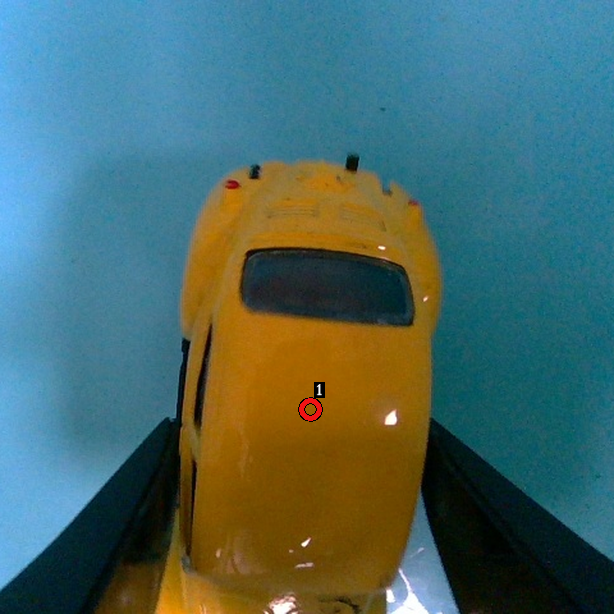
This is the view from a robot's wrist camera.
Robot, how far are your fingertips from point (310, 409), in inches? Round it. 1 in
